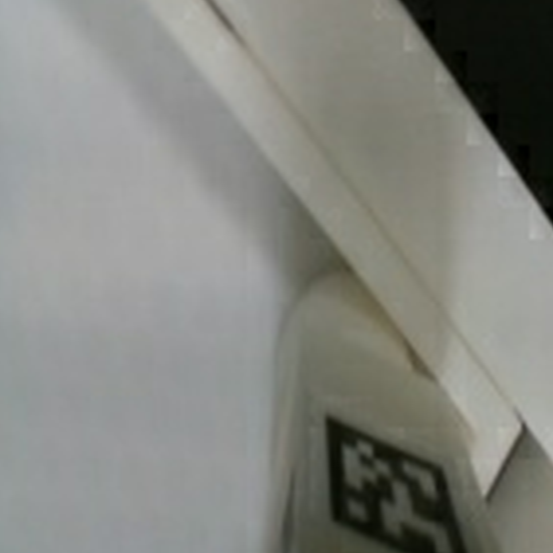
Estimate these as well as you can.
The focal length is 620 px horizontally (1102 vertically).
Between the spot at (x=249, y=303) and the spot at (x=531, y=241), the object deeper in the scene is the spot at (x=249, y=303).
Of the spot at (x=17, y=335) and the spot at (x=429, y=84), nearest the camera position is the spot at (x=429, y=84).
A straight line from the spot at (x=249, y=303) to the spot at (x=351, y=186) would be 1.6 inches long.
In camera coordinates, the spot at (x=100, y=107) has a depth of 5.7 inches.
From the viewpoint of this photo, the spot at (x=351, y=186) is 4.7 inches away.
From where the picture was taken, the spot at (x=115, y=56) is about 5.6 inches away.
Measured in 3D, the distance from the spot at (x=429, y=84) to the spot at (x=100, y=107) is 2.9 inches.
Going straight from the spot at (x=115, y=56) to the spot at (x=17, y=335) covers 1.7 inches.
